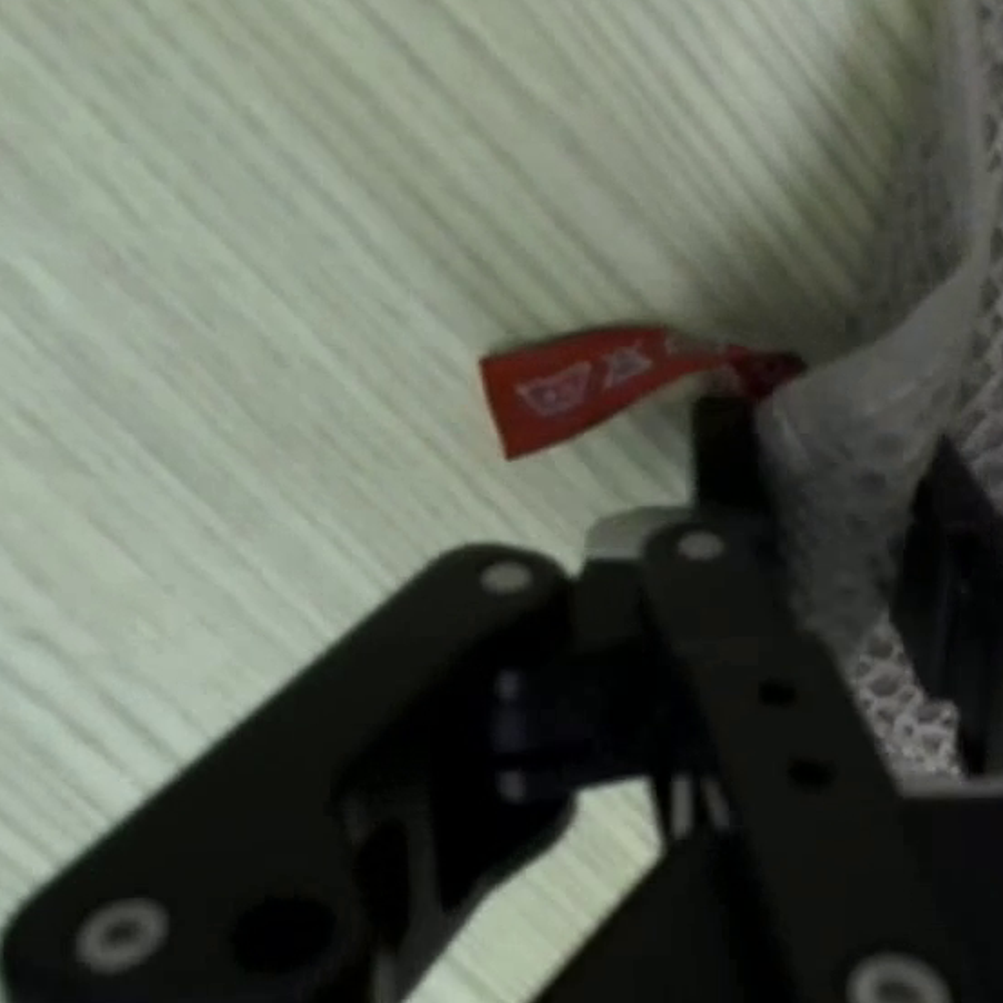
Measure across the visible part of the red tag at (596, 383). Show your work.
True size ~ 3.3 cm
Opposite edges: (491, 409), (746, 348)
Apparent size = sqrt((746 - 491)**2 + (409 - 348)**2) = 262 px
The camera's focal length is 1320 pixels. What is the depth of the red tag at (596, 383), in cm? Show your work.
Depth = focal length * true size / apparent size = 1320 * 3.3 / 262 = 16.6 cm
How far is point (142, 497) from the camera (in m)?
0.17
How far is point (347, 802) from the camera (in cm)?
9.5
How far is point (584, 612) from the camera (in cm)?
12.2
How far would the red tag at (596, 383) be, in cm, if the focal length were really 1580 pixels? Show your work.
Depth = focal length * true size / apparent size = 1580 * 3.3 / 262 = 19.9 cm
